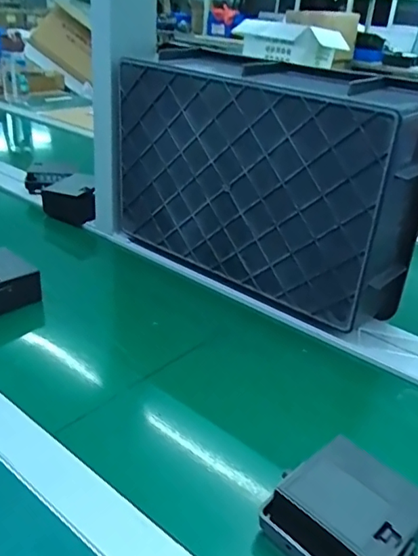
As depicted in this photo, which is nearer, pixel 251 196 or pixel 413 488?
pixel 413 488

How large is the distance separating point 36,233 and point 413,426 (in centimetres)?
65.8

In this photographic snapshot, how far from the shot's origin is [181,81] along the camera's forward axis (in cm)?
61.0

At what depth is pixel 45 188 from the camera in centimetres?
88.9

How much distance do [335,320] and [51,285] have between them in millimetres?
507

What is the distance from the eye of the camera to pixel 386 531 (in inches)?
13.05

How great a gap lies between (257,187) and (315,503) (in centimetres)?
35.9

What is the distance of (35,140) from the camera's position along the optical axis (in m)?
1.861

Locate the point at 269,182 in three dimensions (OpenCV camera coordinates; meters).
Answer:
(0.068, -0.108, 0.582)

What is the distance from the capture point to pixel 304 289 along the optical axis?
0.594m

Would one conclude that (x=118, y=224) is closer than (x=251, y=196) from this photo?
No

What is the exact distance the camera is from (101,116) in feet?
2.455

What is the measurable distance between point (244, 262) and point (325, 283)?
0.112 meters

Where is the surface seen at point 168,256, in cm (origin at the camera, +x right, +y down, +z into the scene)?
(-6.0, -3.3, 76.8)

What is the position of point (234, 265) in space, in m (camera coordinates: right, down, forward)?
(0.032, -0.016, 0.657)

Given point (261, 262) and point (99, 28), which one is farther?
point (99, 28)

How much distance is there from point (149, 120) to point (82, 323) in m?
0.399

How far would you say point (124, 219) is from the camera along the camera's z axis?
30.59 inches

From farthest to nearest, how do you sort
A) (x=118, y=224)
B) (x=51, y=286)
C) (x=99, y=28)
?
(x=51, y=286), (x=118, y=224), (x=99, y=28)

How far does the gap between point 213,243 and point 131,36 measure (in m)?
0.324

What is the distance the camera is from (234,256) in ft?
2.128

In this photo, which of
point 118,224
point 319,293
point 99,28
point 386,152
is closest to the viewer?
point 386,152

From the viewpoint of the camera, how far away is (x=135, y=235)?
773 millimetres
